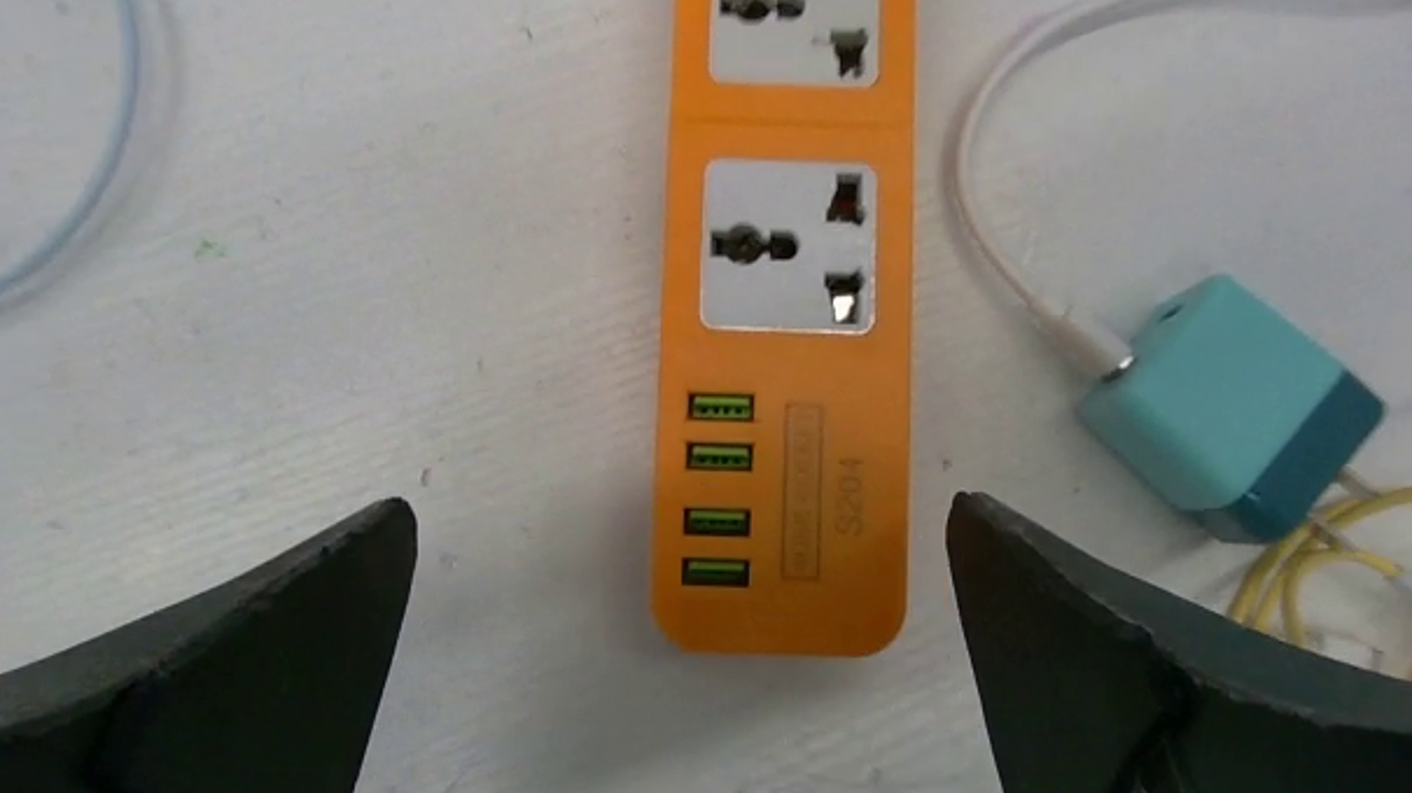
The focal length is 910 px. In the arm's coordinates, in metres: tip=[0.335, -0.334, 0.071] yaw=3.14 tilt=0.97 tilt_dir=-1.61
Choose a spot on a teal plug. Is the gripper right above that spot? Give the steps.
Teal plug: at (1240, 420)
Spot straight below the gripper: (682, 505)
Error right in the image ≈ 0.113 m
Error up in the image ≈ 0.016 m
Image right, in the arm's axes = (cos(yaw), sin(yaw)) = (cos(3.14), sin(3.14)) = (-1.000, 0.002)
Image up, in the arm's axes = (-sin(yaw), cos(yaw)) = (-0.002, -1.000)
Move = error right · image right + error up · image up = 0.113 · (-1.000, 0.002) + 0.016 · (-0.002, -1.000) = (-0.113, -0.016) m
Goal = tip + move = (0.335, -0.334) + (-0.113, -0.016) = (0.222, -0.350) m
Distance to move = √((-0.113)² + (-0.016)²) = 0.114 m
Lined up (within 0.02 m)? 0.114 ≥ 0.02, so no
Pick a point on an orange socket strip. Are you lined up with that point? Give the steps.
Orange socket strip: at (783, 420)
Spot straight below the gripper: (682, 505)
Error right in the image ≈ 0.019 m
Error up in the image ≈ 0.016 m
Image right, in the arm's axes = (cos(yaw), sin(yaw)) = (cos(3.14), sin(3.14)) = (-1.000, 0.002)
Image up, in the arm's axes = (-sin(yaw), cos(yaw)) = (-0.002, -1.000)
Move = error right · image right + error up · image up = 0.019 · (-1.000, 0.002) + 0.016 · (-0.002, -1.000) = (-0.019, -0.016) m
Goal = tip + move = (0.335, -0.334) + (-0.019, -0.016) = (0.316, -0.350) m
Distance to move = √((-0.019)² + (-0.016)²) = 0.025 m
Lined up (within 0.02 m)? 0.025 ≥ 0.02, so no
